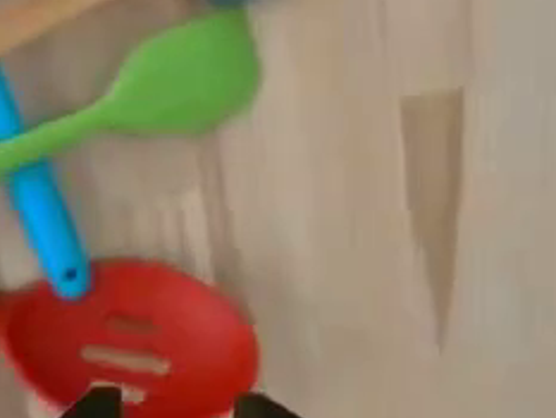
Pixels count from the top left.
The depth of the point at [204, 197] is 32.5 centimeters.
The distance separating the point at [204, 197] and the point at [87, 156] is roughly 5.2 centimeters.
The range offset of the point at [323, 361] beyond the point at [96, 297] is 5.9 centimeters.
In the real scene, the point at [335, 290] and the point at [337, 385] are separated by 4.5 centimeters, point to point.
